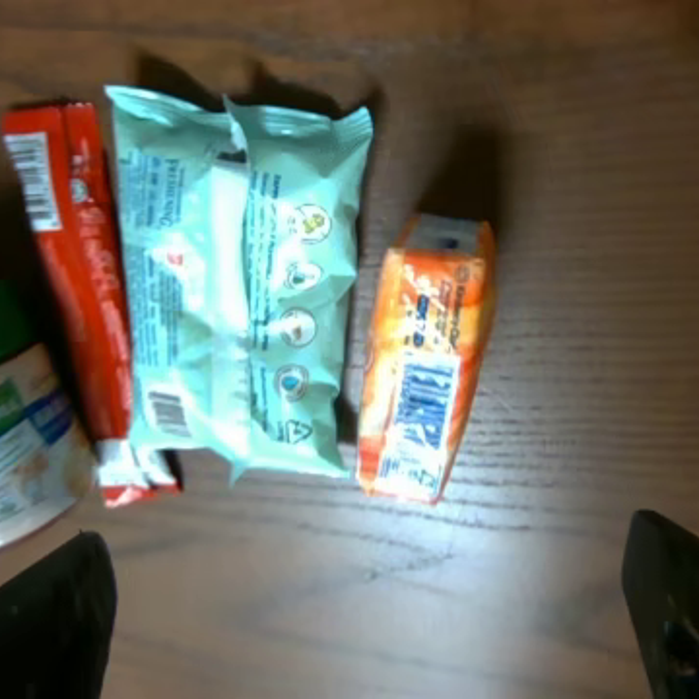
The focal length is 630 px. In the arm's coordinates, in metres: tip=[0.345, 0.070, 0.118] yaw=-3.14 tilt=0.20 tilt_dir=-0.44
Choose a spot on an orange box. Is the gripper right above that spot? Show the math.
Orange box: at (433, 292)
Going straight down, the gripper lands at: (408, 382)
Offset right in the image ≈ 0.005 m
Offset up in the image ≈ 0.025 m
Image right, in the arm's axes = (cos(yaw), sin(yaw)) = (cos(-3.14), sin(-3.14)) = (-1.000, -0.002)
Image up, in the arm's axes = (-sin(yaw), cos(yaw)) = (0.002, -1.000)
Move = offset right × image right + offset up × image up = 0.005 × (-1.000, -0.002) + 0.025 × (0.002, -1.000) = (-0.005, -0.025) m
Goal = tip + move = (0.345, 0.070) + (-0.005, -0.025) = (0.340, 0.045) m
Distance to move = √((-0.005)² + (-0.025)²) = 0.025 m
Lined up (within 0.02 m)? 0.025 ≥ 0.02, so no
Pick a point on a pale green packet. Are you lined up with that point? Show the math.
Pale green packet: at (239, 181)
Going straight down, the gripper lands at: (408, 382)
Offset right in the image ≈ -0.054 m
Offset up in the image ≈ 0.048 m
Image right, in the arm's axes = (cos(yaw), sin(yaw)) = (cos(-3.14), sin(-3.14)) = (-1.000, -0.002)
Image up, in the arm's axes = (-sin(yaw), cos(yaw)) = (0.002, -1.000)
Move = offset right × image right + offset up × image up = -0.054 × (-1.000, -0.002) + 0.048 × (0.002, -1.000) = (0.054, -0.048) m
Goal = tip + move = (0.345, 0.070) + (0.054, -0.048) = (0.399, 0.022) m
Distance to move = √(0.054² + (-0.048)²) = 0.072 m
Lined up (within 0.02 m)? 0.072 ≥ 0.02, so no
